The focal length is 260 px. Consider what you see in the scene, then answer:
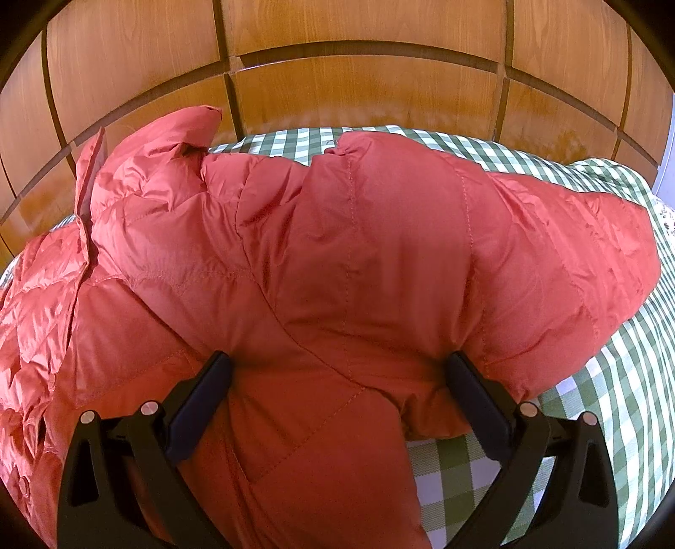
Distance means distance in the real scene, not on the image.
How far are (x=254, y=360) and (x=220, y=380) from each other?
0.019 meters

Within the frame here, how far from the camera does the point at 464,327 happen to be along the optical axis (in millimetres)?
105

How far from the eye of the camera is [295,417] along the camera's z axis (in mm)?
94

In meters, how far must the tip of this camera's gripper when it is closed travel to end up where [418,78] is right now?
0.323

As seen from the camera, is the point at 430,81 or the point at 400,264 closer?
the point at 400,264

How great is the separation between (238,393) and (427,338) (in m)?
0.085

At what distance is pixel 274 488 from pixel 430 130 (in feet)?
1.280

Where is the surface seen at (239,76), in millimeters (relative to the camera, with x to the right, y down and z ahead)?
(-114, -248, 223)

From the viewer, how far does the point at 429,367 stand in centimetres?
10.6

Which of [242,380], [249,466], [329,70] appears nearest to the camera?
[249,466]

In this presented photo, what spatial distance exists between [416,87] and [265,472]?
1.245 ft

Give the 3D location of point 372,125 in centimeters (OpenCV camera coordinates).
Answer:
(4.9, -20.6, 29.1)

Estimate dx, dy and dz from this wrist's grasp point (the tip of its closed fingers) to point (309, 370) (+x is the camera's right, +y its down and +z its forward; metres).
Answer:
(-0.012, 0.000, -0.023)

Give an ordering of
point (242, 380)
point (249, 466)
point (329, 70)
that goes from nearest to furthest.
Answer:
point (249, 466), point (242, 380), point (329, 70)

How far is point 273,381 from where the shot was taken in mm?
105

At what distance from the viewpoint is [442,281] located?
10.8 centimetres

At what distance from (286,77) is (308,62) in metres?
0.032

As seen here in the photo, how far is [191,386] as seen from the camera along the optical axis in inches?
3.04

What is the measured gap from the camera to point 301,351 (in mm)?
108

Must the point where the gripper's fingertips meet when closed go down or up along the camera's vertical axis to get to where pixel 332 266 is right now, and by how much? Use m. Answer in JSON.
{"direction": "up", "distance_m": 0.044}

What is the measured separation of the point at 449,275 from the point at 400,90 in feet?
0.906

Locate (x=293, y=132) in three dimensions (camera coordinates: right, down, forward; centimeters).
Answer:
(-5.3, -19.4, 29.3)

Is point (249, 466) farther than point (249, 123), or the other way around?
point (249, 123)

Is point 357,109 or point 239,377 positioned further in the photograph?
point 357,109

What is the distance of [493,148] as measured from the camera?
254 mm

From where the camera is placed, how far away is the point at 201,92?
0.745ft

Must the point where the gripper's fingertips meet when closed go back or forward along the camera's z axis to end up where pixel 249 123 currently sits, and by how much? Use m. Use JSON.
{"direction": "forward", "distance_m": 0.150}
